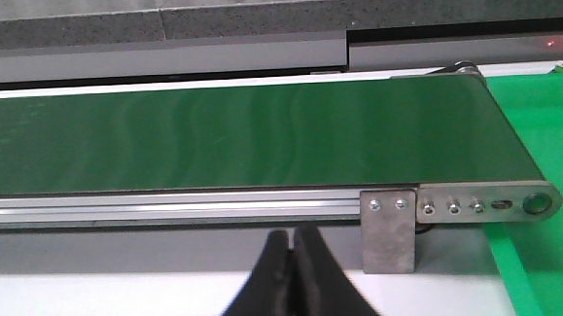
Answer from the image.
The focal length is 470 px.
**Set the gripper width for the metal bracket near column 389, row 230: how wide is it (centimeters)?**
3 centimeters

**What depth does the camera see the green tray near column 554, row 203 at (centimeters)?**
27 centimeters

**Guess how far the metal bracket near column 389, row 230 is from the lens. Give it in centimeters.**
30 centimeters

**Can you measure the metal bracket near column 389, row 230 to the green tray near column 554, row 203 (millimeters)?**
94 millimeters

